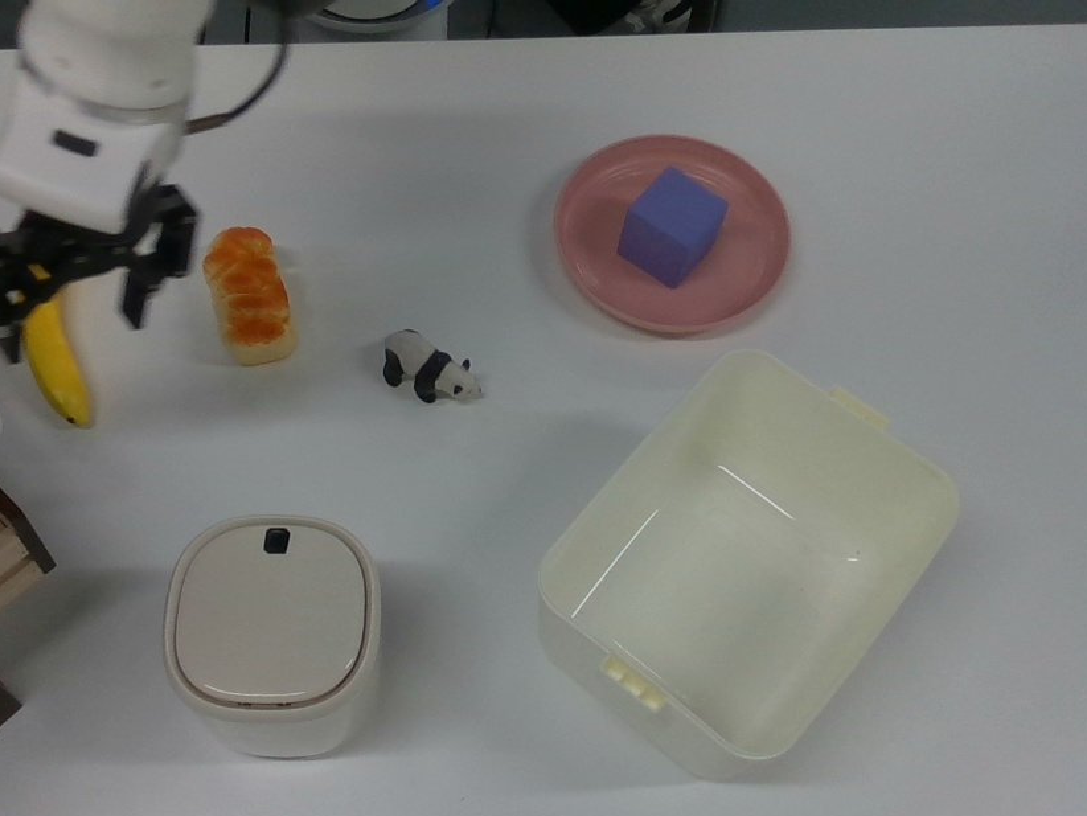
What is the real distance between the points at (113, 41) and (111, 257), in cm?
18.1
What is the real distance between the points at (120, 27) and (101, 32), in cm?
1.1
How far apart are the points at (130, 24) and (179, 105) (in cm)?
6.2
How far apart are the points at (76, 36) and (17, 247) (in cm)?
15.4
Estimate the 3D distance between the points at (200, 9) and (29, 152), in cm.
10.7
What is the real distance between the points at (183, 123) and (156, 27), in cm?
7.5
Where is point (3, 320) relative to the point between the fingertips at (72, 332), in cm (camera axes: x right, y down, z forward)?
-2.0, 0.1, -6.4
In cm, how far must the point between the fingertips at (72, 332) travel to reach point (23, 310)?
6.8
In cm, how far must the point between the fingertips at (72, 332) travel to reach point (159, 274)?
7.1
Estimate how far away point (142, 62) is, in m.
0.570
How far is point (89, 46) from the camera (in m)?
0.560
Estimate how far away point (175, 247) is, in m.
0.749
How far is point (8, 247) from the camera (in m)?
0.665
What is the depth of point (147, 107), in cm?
58.9
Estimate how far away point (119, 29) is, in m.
0.549
